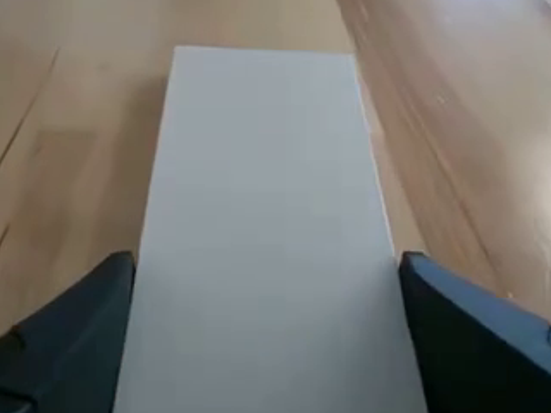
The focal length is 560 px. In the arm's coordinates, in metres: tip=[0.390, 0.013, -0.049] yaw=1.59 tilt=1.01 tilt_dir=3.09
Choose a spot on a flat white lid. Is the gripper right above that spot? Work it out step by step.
Flat white lid: pixel (264, 229)
Going straight down, the gripper lands at: (283, 290)
Offset right in the image ≈ -0.005 m
Offset up in the image ≈ 0.007 m
Image right, in the arm's axes = (cos(yaw), sin(yaw)) = (cos(1.59), sin(1.59)) = (-0.019, 1.000)
Image up, in the arm's axes = (-sin(yaw), cos(yaw)) = (-1.000, -0.019)
Move = offset right × image right + offset up × image up = -0.005 × (-0.019, 1.000) + 0.007 × (-1.000, -0.019) = (-0.007, -0.005) m
Goal = tip + move = (0.390, 0.013) + (-0.007, -0.005) = (0.383, 0.008) m
Length of the move = √((-0.007)² + (-0.005)²) = 0.009 m
Lined up (within 0.02 m)? 0.009 < 0.02, so yes
